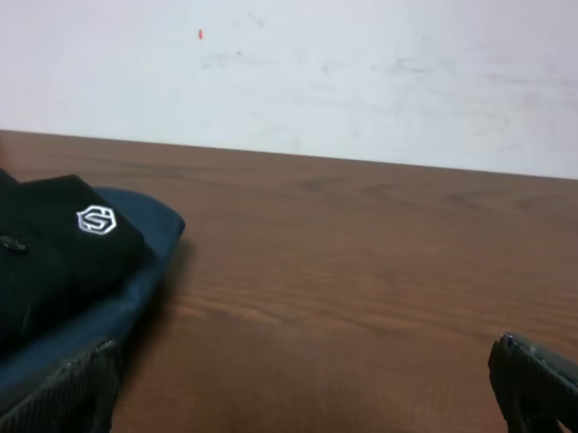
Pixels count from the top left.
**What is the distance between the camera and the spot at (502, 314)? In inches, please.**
13.3

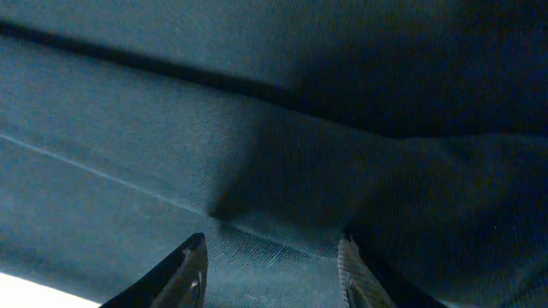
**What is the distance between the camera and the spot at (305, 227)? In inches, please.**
3.9

